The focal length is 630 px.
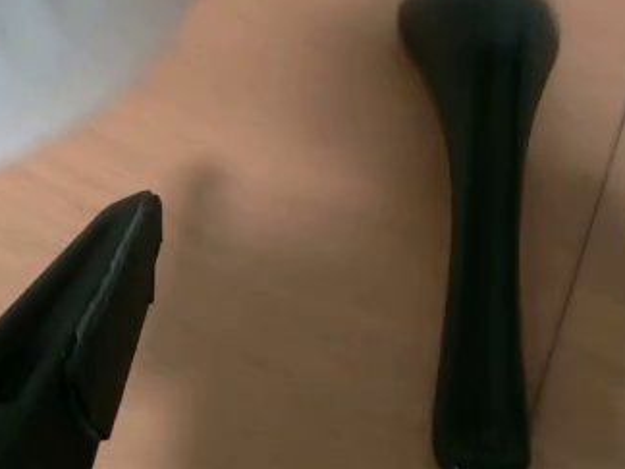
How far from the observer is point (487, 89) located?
15.6 cm

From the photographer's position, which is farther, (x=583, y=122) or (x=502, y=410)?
(x=583, y=122)

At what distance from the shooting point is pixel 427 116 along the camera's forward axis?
0.179 meters

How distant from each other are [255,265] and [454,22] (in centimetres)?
8.4

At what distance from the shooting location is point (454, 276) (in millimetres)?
148

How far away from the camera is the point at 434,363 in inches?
5.98

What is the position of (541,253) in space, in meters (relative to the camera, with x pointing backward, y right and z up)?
(-0.164, 0.061, -0.005)

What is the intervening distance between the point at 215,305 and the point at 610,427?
100mm

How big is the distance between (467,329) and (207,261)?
0.067 m

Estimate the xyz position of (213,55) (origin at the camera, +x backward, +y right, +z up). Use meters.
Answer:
(-0.185, -0.028, 0.052)

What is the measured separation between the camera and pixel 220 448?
0.146 m

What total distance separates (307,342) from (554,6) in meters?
0.136

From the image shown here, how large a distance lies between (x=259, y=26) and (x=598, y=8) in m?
0.110

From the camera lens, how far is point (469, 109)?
15.6 centimetres

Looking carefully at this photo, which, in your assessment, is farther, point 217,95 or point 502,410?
point 217,95

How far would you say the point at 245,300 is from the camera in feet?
0.520

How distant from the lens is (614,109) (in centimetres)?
18.3

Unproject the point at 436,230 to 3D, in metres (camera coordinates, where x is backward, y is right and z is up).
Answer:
(-0.165, 0.033, 0.001)

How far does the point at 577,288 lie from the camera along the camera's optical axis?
16.1 cm

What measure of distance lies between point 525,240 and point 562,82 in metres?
0.055
